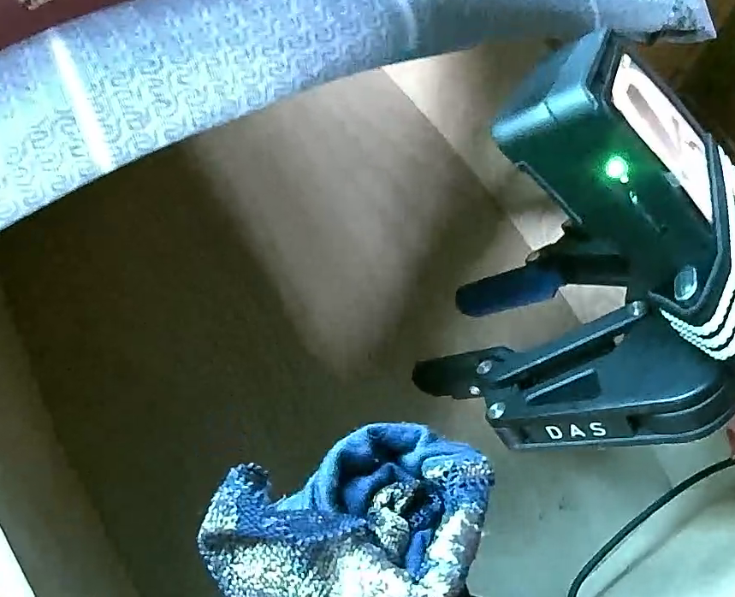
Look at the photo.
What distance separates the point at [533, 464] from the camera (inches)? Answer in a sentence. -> It's roughly 11.3 inches from the lens.
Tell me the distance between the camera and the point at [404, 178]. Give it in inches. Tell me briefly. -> 13.5 inches or so.
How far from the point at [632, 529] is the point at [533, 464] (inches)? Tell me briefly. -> 3.3 inches or so.
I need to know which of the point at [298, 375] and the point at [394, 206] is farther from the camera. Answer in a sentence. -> The point at [394, 206] is further away.
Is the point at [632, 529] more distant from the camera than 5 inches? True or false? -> true
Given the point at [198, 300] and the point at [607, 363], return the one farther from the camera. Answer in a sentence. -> The point at [198, 300] is farther.
